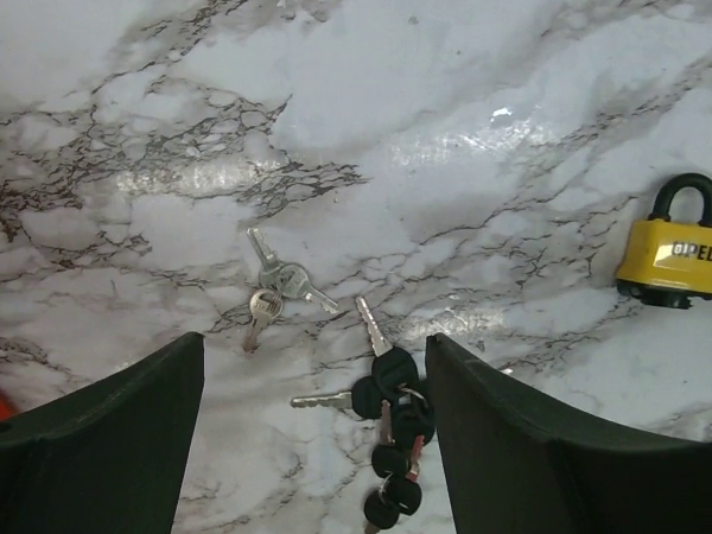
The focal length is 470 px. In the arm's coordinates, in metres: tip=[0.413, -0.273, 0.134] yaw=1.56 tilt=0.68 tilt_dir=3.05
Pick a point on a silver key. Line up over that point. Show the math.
Silver key: pixel (381, 347)
Going straight down, the gripper lands at: (311, 277)
Offset right in the picture ~ 0.039 m
Offset up in the picture ~ -0.041 m
Picture right, in the arm's axes = (cos(yaw), sin(yaw)) = (cos(1.56), sin(1.56)) = (0.011, 1.000)
Picture up, in the arm's axes = (-sin(yaw), cos(yaw)) = (-1.000, 0.011)
Move = offset right * picture right + offset up * picture up = 0.039 * (0.011, 1.000) + (-0.041) * (-1.000, 0.011) = (0.041, 0.039) m
New position = tip + move = (0.413, -0.273) + (0.041, 0.039) = (0.454, -0.234) m
Length of the move = sqrt(0.041**2 + 0.039**2) = 0.057 m
Lined up before the move (within 0.02 m)? 0.057 >= 0.02, so no
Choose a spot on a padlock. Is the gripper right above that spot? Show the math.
Padlock: pixel (666, 269)
Going straight down, the gripper lands at: (311, 277)
Offset right in the picture ~ 0.185 m
Offset up in the picture ~ 0.008 m
Picture right, in the arm's axes = (cos(yaw), sin(yaw)) = (cos(1.56), sin(1.56)) = (0.011, 1.000)
Picture up, in the arm's axes = (-sin(yaw), cos(yaw)) = (-1.000, 0.011)
Move = offset right * picture right + offset up * picture up = 0.185 * (0.011, 1.000) + 0.008 * (-1.000, 0.011) = (-0.006, 0.185) m
New position = tip + move = (0.413, -0.273) + (-0.006, 0.185) = (0.407, -0.088) m
Length of the move = sqrt((-0.006)**2 + 0.185**2) = 0.185 m
Lined up (within 0.02 m)? 0.185 >= 0.02, so no
